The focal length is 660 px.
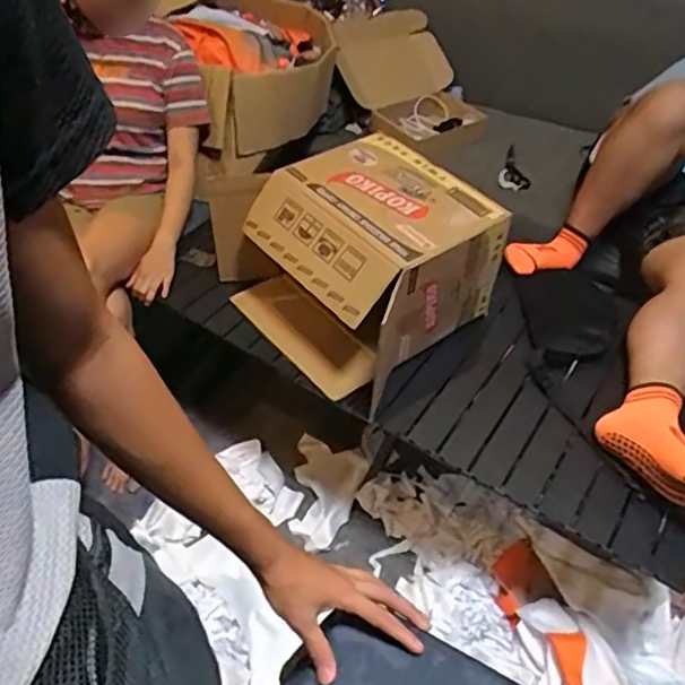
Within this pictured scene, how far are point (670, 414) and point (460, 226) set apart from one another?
0.47 m

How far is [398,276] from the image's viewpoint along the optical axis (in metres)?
1.06

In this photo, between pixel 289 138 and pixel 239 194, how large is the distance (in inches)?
8.31

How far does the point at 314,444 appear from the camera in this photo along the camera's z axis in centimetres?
166.5

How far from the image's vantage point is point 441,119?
6.595 feet

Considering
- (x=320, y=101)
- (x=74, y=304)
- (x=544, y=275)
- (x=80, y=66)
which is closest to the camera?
(x=80, y=66)

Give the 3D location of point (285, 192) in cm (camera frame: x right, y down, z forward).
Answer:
(-10.5, -27.6, 121.0)

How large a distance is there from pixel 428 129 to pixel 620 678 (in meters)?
1.47

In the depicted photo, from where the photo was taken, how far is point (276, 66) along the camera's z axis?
5.117ft

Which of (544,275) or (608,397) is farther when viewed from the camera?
(544,275)

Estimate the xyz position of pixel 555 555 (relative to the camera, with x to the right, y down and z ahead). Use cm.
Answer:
(43.1, 43.1, 133.0)

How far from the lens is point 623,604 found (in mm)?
1208

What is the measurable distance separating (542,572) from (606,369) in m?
0.43

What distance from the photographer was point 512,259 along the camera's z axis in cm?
146.0

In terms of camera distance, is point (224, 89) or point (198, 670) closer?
point (198, 670)

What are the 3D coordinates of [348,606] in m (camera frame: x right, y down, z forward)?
(0.005, 0.232, 0.578)

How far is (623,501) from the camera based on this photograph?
3.586ft

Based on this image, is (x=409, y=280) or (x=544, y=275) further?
(x=544, y=275)

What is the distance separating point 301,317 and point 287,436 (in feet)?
1.47

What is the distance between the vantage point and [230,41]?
1572mm

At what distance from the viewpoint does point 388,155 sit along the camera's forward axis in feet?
4.24

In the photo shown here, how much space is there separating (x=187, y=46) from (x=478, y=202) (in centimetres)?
77.1

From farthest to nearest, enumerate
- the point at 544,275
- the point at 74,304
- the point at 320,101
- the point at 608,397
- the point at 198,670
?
the point at 320,101, the point at 544,275, the point at 608,397, the point at 198,670, the point at 74,304
